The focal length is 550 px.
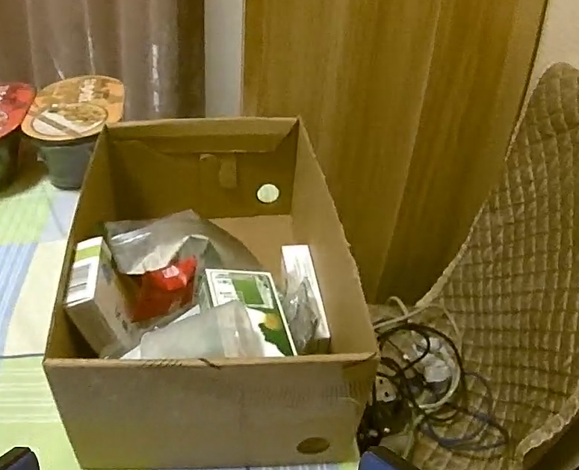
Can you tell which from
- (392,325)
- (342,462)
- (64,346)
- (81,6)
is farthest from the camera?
(81,6)

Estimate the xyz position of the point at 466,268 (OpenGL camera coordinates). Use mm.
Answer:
(319, -52, -973)

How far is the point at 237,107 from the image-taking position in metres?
0.903

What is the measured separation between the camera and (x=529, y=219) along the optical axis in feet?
2.677

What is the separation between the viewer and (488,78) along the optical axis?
88.2 centimetres

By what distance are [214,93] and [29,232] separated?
2.707 ft

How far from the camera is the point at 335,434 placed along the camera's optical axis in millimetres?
380

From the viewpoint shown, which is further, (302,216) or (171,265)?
(302,216)

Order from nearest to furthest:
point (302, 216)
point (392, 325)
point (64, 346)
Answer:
point (64, 346)
point (302, 216)
point (392, 325)

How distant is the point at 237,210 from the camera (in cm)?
64.4

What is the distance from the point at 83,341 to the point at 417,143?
70.8cm

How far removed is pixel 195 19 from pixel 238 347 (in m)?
1.390

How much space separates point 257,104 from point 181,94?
90.1 centimetres

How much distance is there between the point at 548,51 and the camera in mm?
830

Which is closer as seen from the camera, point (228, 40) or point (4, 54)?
point (228, 40)

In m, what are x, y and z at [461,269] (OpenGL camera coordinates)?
(0.312, -0.054, -0.982)

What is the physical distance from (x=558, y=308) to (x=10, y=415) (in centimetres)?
69.5

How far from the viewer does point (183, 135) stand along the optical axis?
1.894 ft

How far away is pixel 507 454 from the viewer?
768mm

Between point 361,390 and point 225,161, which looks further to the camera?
point 225,161

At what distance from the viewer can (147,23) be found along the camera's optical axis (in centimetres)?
150.6

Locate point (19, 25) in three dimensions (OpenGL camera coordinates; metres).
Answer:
(-0.758, 0.648, -1.438)

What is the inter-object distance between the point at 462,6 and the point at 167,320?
0.676m
